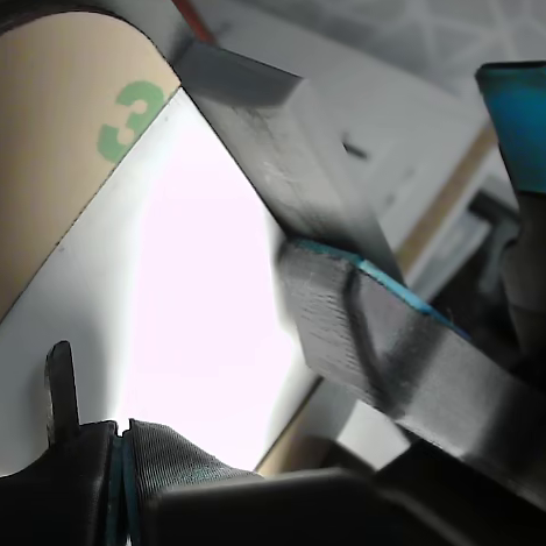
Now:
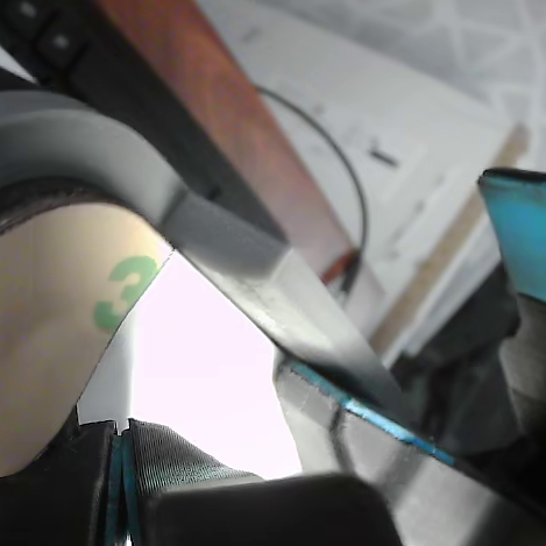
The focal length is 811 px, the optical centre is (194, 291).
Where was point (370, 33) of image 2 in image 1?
[341, 29]
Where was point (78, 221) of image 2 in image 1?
[88, 31]
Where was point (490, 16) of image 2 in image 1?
[462, 13]
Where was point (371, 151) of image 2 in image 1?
[342, 145]
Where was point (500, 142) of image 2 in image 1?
[470, 138]
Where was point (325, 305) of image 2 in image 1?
[335, 155]
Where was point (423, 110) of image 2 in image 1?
[394, 104]
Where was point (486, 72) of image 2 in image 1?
[457, 68]
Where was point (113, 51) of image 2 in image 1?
hidden
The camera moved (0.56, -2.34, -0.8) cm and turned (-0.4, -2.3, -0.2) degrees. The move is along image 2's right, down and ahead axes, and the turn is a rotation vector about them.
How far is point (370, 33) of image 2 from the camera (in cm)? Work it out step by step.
In image 1: (341, 29)
Lens distortion: too large to triangulate
Depth by eye ≈ 205.3 cm
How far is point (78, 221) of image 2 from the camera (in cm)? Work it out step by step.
In image 1: (88, 31)
Lens distortion: too large to triangulate
Depth by eye ≈ 10.0 cm
